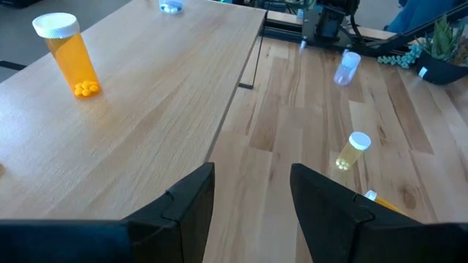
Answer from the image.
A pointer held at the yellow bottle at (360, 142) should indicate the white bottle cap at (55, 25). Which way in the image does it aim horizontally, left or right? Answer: Left
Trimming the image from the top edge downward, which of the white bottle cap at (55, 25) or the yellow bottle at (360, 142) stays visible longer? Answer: The yellow bottle
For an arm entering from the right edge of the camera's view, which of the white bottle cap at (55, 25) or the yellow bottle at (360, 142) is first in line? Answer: The yellow bottle
